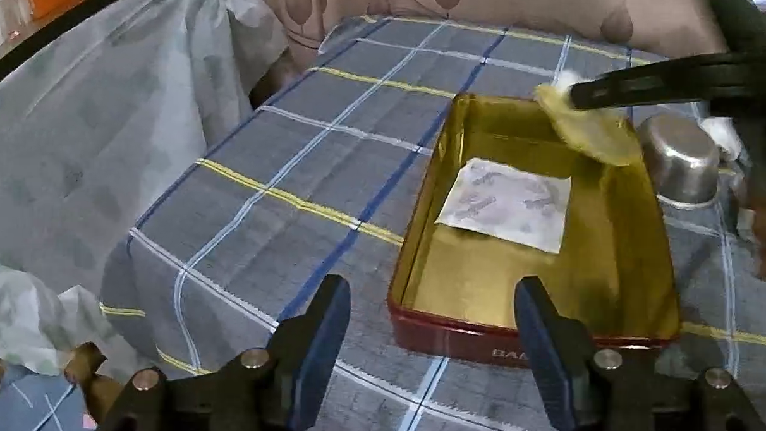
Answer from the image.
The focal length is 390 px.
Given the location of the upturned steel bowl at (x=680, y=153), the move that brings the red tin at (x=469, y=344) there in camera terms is 217 mm to the right, 118 mm up and 109 mm forward.
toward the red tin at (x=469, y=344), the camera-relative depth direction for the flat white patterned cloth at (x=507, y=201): closer
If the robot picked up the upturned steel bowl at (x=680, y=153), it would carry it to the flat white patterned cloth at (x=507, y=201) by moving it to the left in the frame.
